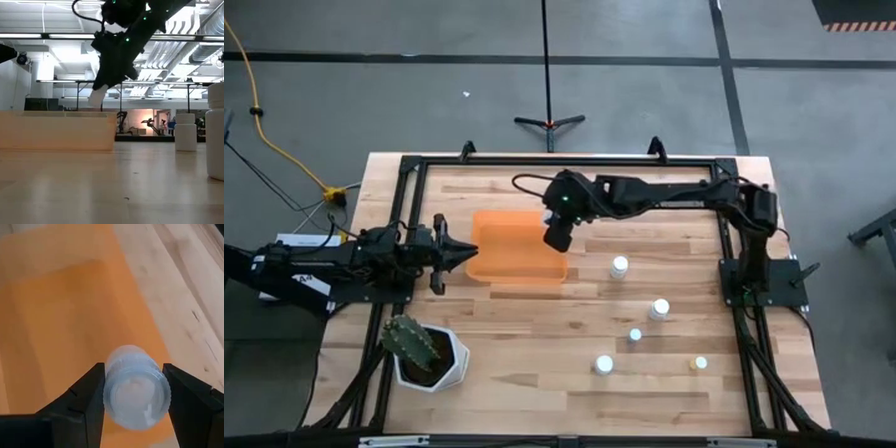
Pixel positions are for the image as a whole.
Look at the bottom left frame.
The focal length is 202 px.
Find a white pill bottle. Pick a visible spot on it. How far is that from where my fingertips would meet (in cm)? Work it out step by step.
Where the fingertips would meet: at (136, 371), depth ≈ 10.9 cm
White pill bottle: at (134, 387), depth ≈ 8.7 cm
Ahead = object depth - fingertip depth = 8.7 - 10.9 = -2.2 cm
Right of the fingertips ≈ -0.3 cm
Down from the fingertips ≈ 0.3 cm
Total distance = √(ahead² + right² + down²) = √((-2.2)² + (-0.3)² + 0.3²) = 2.2 cm
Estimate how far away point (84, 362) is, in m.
0.246
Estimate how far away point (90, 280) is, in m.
0.285
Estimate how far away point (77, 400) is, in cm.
6.6
